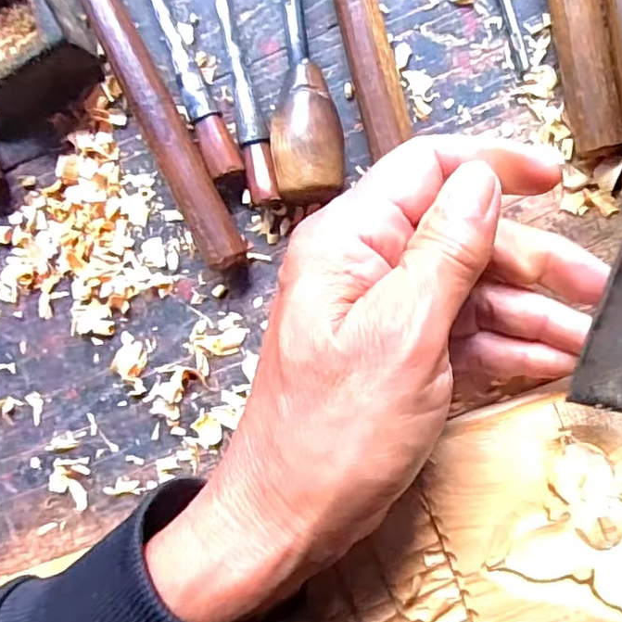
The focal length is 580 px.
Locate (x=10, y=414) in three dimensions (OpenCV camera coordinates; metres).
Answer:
(-0.132, 0.046, 0.279)

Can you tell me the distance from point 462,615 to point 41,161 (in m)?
0.257

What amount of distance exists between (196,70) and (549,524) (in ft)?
0.736

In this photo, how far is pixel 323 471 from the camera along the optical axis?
6.09 inches

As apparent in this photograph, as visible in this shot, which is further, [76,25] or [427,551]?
[76,25]

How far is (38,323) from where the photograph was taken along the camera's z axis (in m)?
0.273

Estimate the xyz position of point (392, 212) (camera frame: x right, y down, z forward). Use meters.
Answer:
(0.026, -0.031, 0.178)

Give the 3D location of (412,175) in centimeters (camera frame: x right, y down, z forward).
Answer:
(3.3, -4.4, 18.3)

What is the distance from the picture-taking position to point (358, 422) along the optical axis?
0.153 metres

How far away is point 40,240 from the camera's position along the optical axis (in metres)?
0.268

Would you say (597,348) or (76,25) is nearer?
(597,348)

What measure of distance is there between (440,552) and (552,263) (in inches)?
4.57

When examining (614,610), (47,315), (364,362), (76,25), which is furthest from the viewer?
(47,315)

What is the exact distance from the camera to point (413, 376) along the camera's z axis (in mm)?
153

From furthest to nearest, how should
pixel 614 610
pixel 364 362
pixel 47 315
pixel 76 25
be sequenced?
1. pixel 47 315
2. pixel 76 25
3. pixel 614 610
4. pixel 364 362

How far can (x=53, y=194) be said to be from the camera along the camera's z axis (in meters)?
0.264

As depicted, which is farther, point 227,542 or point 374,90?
point 374,90

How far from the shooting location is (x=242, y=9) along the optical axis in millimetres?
242

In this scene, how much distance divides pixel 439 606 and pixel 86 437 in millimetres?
166

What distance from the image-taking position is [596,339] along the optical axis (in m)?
0.169

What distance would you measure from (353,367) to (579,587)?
0.450 ft

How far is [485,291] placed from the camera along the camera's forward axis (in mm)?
204

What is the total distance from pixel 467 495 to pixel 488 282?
0.080 m
